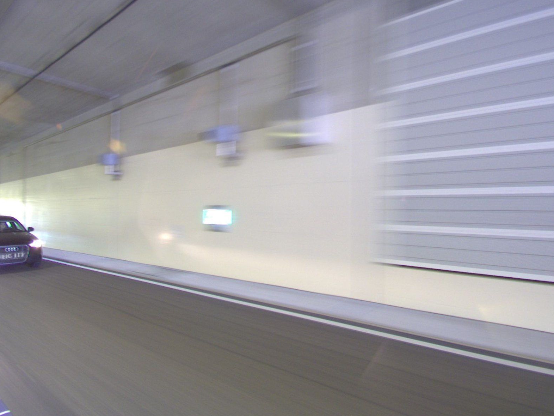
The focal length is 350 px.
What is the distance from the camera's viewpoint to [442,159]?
498cm

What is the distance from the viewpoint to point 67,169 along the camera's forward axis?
41.9 feet

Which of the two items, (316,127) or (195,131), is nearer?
(316,127)

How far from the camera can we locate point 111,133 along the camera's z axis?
10.7 m

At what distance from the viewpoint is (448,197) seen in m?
4.92

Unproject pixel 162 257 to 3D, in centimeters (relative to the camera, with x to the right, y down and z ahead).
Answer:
(-296, 125, 894)

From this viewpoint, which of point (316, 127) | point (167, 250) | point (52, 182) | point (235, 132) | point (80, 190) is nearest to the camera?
point (316, 127)

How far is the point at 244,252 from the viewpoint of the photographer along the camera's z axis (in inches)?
284

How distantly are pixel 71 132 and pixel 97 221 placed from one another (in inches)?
148

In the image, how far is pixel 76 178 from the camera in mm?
12248

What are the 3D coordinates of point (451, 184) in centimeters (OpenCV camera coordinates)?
(233, -31, 491)

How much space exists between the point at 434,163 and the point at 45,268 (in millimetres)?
9041

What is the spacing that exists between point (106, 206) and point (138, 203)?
193cm

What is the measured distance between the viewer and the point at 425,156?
16.7 ft

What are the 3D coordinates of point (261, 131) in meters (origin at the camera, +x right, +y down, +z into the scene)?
(-0.31, -1.47, 6.93)

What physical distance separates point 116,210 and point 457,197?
363 inches

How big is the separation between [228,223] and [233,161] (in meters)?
1.29

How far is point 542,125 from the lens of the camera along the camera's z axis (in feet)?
14.1

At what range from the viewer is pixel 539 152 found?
4.32 m

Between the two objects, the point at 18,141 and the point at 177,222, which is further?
the point at 18,141

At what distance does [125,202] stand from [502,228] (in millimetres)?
9163

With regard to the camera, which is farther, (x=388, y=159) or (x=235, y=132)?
(x=235, y=132)

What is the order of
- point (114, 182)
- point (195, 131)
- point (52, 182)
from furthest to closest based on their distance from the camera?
point (52, 182) → point (114, 182) → point (195, 131)
